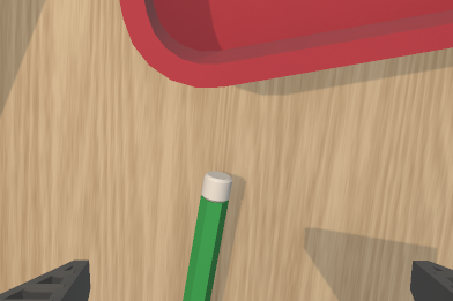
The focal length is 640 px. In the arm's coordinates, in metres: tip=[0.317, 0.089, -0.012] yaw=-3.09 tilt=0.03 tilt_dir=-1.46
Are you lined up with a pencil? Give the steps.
Pencil: at (207, 241)
Spot straight below the gripper: (234, 159)
Error right in the picture ≈ -0.009 m
Error up in the picture ≈ -0.028 m
Picture right, in the arm's axes = (cos(yaw), sin(yaw)) = (cos(-3.09), sin(-3.09)) = (-0.999, -0.052)
Picture up, in the arm's axes = (-sin(yaw), cos(yaw)) = (0.052, -0.999)
Move = error right × picture right + error up × picture up = -0.009 × (-0.999, -0.052) + (-0.028) × (0.052, -0.999) = (0.008, 0.028) m
Goal = tip + move = (0.317, 0.089) + (0.008, 0.028) = (0.325, 0.117) m
Length of the move = √(0.008² + 0.028²) = 0.029 m
Lined up (within 0.02 m)? 0.029 ≥ 0.02, so no
